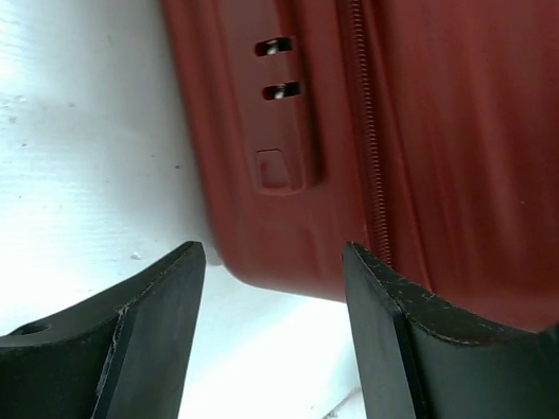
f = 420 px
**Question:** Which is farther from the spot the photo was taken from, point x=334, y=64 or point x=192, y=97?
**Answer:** Point x=192, y=97 is deeper.

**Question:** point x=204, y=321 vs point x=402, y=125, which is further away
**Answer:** It would be point x=204, y=321.

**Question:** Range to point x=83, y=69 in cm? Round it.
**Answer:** The camera is 20 cm from point x=83, y=69.

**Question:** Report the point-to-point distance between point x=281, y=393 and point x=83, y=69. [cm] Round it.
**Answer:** Approximately 26 cm.

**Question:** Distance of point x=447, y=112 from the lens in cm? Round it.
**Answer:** 16 cm.

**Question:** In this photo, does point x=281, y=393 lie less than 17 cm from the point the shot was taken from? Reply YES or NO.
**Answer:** NO

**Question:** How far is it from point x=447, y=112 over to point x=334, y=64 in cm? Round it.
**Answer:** roughly 5 cm

